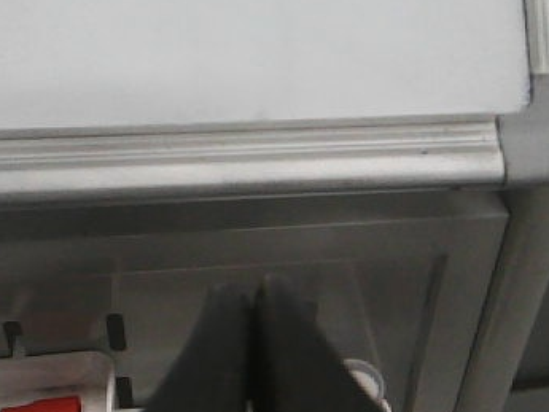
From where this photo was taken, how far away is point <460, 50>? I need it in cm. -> Roughly 22.8 cm from the viewpoint.
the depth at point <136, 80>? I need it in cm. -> Somewhere near 21.8 cm.
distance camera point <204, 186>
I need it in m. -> About 0.229 m from the camera.
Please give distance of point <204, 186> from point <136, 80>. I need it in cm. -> I get 3.7 cm.
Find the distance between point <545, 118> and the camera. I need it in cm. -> About 24.0 cm.
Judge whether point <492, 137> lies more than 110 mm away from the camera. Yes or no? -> yes
